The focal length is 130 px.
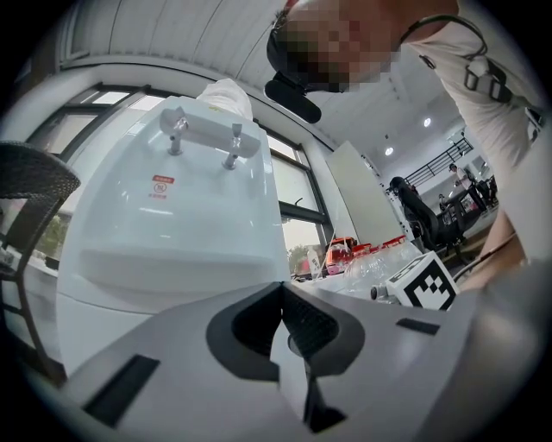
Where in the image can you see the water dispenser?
(165, 225)

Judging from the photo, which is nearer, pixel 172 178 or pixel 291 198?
pixel 172 178

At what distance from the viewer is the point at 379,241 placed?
1028 mm

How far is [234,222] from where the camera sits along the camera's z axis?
19.8 centimetres

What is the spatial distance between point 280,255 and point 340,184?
1.551 metres

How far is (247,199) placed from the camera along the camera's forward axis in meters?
0.233

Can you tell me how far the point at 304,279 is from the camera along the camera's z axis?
2.948 ft

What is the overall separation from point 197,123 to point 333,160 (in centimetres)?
175.0

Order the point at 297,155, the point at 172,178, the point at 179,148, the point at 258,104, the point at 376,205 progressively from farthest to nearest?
the point at 297,155 → the point at 258,104 → the point at 376,205 → the point at 179,148 → the point at 172,178

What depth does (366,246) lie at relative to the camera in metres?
0.626

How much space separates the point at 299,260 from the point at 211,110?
4.203ft

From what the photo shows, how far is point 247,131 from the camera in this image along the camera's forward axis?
282 millimetres

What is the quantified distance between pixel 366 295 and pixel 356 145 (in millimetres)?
3340

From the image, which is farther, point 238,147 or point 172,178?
point 238,147

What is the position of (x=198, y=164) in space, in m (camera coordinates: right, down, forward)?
(-0.145, -0.101, 0.207)

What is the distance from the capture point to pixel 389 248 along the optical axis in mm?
706

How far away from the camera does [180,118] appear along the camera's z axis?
16.1 centimetres

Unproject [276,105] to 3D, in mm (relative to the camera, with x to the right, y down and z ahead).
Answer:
(-24, -1722, 1594)
